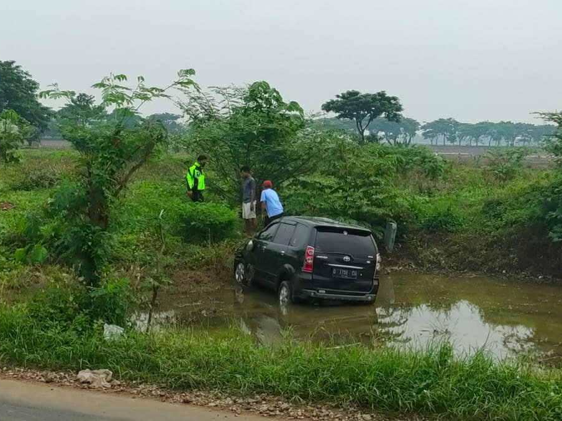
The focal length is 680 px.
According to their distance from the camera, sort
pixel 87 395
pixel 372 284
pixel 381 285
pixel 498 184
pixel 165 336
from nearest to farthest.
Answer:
pixel 87 395, pixel 165 336, pixel 372 284, pixel 381 285, pixel 498 184

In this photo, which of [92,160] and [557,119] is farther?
[557,119]

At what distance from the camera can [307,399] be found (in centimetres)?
665

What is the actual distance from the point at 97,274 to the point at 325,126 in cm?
1209

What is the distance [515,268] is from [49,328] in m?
12.8

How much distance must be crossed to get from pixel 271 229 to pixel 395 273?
4.67 metres

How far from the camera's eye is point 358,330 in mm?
11128

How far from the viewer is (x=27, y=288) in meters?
11.7

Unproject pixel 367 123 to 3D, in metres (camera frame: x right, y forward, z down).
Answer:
(6.57, 51.08, -6.57)

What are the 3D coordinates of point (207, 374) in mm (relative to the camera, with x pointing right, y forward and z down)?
(-759, 7002, 1705)

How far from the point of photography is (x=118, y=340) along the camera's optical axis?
25.2 feet

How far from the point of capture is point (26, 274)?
12.3 m

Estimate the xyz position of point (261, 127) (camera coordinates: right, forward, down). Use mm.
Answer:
(-538, 18296, -2253)

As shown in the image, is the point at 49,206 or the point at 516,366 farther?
the point at 49,206

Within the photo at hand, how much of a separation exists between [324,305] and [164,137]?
5528 mm

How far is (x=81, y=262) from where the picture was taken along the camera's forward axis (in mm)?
8533

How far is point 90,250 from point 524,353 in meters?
6.24

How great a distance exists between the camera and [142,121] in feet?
28.1

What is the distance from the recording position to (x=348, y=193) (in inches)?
727

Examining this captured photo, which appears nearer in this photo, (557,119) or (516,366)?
(516,366)

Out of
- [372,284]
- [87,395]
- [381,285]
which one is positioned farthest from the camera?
[381,285]

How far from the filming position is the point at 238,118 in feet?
61.3

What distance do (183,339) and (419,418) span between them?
9.83 ft
